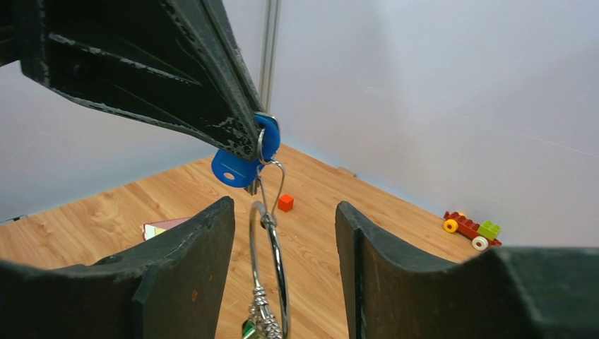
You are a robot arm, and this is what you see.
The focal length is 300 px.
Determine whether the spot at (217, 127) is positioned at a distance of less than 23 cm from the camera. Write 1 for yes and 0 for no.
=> 1
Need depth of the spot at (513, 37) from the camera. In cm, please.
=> 54.6 cm
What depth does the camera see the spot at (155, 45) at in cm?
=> 10.4 cm
